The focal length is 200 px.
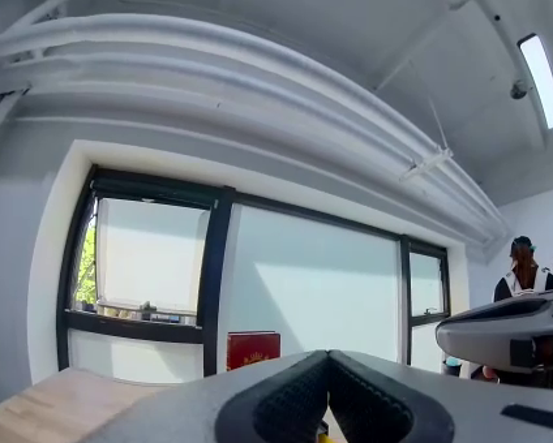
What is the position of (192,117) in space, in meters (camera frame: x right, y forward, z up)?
(-0.501, 1.115, 0.601)

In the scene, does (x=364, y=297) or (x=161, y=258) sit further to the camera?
(x=364, y=297)

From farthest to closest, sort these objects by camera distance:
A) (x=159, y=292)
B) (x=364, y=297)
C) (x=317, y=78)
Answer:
1. (x=364, y=297)
2. (x=159, y=292)
3. (x=317, y=78)

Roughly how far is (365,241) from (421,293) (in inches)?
37.99

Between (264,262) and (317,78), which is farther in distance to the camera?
(264,262)

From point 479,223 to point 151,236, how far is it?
3.25 m

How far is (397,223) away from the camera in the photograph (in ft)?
4.87

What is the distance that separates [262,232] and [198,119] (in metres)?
0.81

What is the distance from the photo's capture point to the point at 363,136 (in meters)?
1.04

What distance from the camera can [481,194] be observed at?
1.18 meters

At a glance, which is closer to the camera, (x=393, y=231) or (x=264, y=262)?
(x=264, y=262)

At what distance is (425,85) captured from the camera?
157.4 centimetres

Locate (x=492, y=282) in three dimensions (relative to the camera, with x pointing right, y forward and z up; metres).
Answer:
(3.209, 1.748, -0.807)

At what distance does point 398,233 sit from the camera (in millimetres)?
1713

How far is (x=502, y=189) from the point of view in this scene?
6.322 feet

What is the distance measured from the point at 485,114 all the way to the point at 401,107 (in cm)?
111.9

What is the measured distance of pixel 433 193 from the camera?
4.409ft

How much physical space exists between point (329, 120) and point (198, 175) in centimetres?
81.1

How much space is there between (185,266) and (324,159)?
3.806 feet

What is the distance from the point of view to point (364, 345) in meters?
1.31

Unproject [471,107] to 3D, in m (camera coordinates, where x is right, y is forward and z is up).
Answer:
(2.154, 1.502, 1.509)

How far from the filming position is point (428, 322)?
1.52 m

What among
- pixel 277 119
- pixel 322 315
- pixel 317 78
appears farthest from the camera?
pixel 322 315
